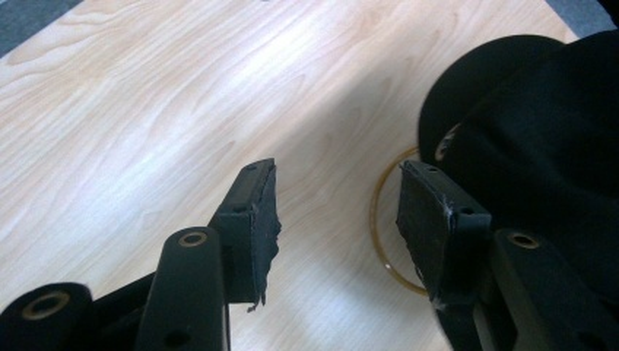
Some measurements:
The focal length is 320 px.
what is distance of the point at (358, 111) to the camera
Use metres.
0.326
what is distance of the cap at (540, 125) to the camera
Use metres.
0.151
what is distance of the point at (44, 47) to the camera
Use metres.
0.285
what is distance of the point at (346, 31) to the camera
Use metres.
0.332
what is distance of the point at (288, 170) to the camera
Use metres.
0.309
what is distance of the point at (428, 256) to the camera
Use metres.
0.086
